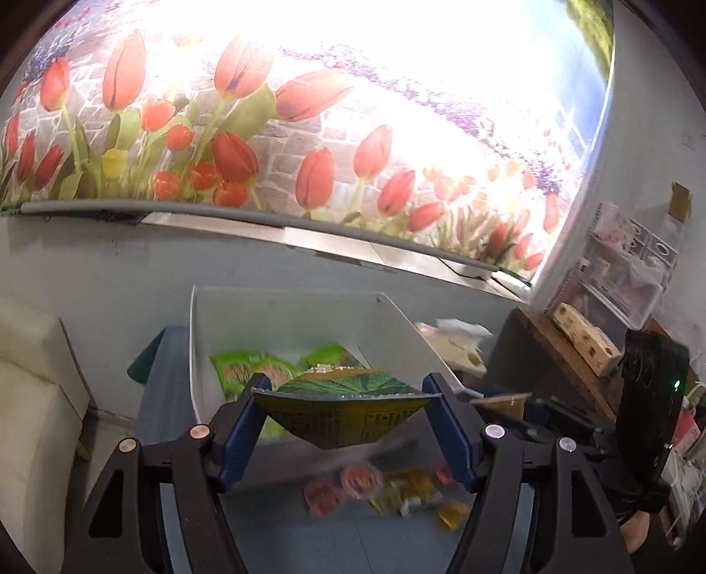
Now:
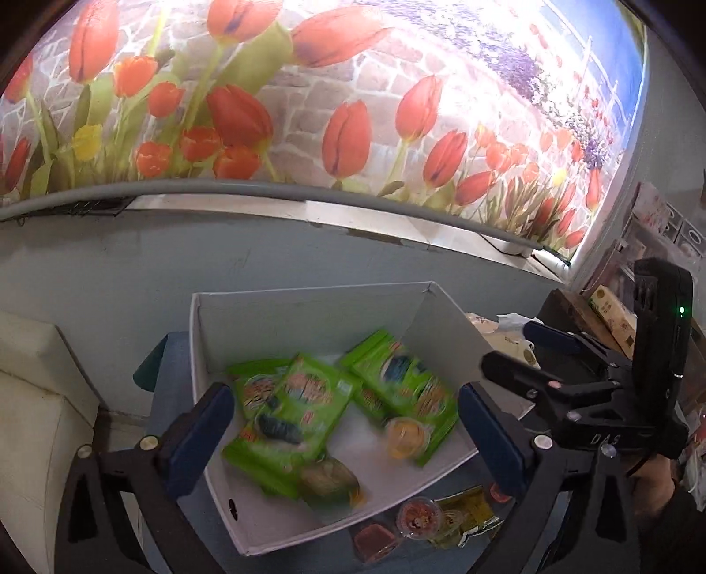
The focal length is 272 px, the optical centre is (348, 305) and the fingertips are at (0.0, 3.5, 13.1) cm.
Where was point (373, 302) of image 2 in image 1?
[330, 307]
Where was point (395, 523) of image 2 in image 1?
[340, 481]
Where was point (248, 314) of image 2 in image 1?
[232, 308]
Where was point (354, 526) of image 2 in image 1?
[303, 480]
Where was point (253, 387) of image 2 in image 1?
[231, 370]
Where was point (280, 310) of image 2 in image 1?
[256, 307]
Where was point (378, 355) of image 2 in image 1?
[334, 353]
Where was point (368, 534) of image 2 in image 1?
[316, 488]
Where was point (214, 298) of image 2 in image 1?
[209, 293]
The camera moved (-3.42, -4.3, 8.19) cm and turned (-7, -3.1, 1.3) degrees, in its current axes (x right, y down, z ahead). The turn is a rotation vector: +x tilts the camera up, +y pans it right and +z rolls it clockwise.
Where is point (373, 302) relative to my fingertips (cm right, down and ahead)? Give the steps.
Match in image 1: (330, 307)
Lens distortion: small
Without the rotation = (330, 307) rotated by (7, 3.1, -1.3) degrees = (344, 274)
Disparity in x = 344 - 373 = -29 px
Pixels from centre = 344 - 348 = -4 px
Depth = (focal length · move right - pixels from centre · move ahead) / disparity = (272 · (-3.42) - (-4) · 8.19) / (-29) = (-930.24 - (-32.76)) / (-29) = -897.48 / (-29) = 30.9 cm
Right of the camera = (x - centre x) · depth / focal length = (373 - 348) · 30.9 / 272 = 2.8 cm
Down from the camera = (y - centre y) · depth / focal length = (302 - 305) · 30.9 / 272 = -0.3 cm
From the fingertips = (right, down, depth) - fingertips = (2.8, -0.3, 30.9) - (0.0, 3.5, 13.1) = (2.8, -3.8, 17.8) cm
Would closing now pinch that exact spot? no
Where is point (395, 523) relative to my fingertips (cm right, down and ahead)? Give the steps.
Match in image 1: (340, 481)
Lens distortion: too large to triangulate
Estimated depth ≈ 20.8 cm
Right of the camera ≈ 4.8 cm
Down from the camera ≈ 22.1 cm
From the fingertips = (right, down, depth) - fingertips = (4.8, 22.1, 20.8) - (0.0, 3.5, 13.1) = (4.8, 18.6, 7.7) cm
Would closing now pinch that exact spot? no
